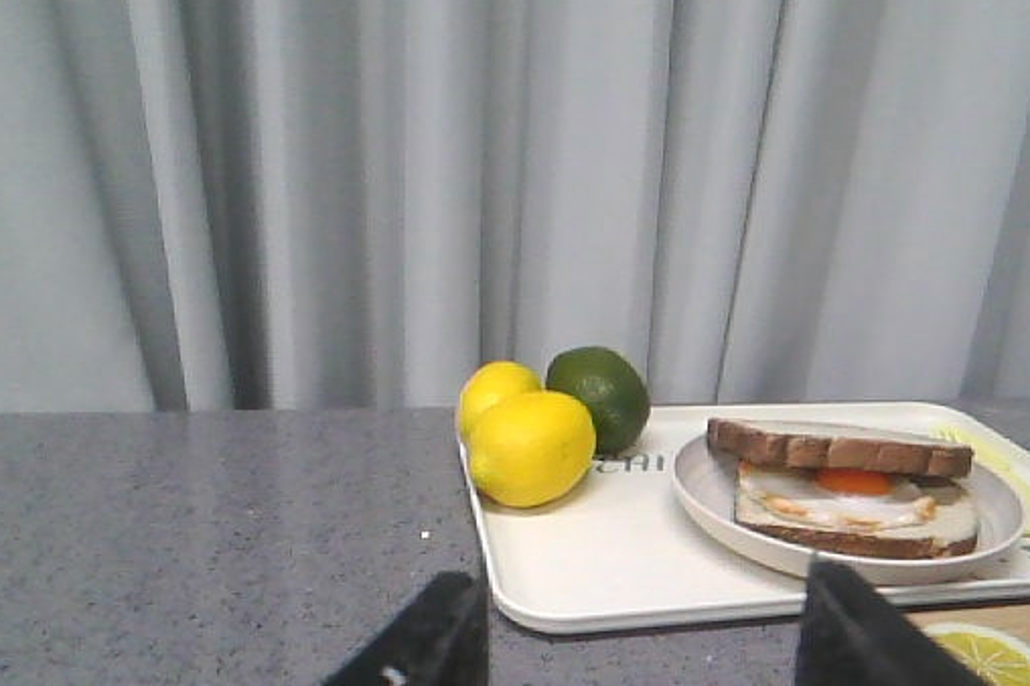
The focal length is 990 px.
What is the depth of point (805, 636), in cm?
11.5
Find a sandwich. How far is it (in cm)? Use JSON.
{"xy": [832, 488], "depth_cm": 55.1}
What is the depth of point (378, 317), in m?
0.732
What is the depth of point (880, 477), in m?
0.564
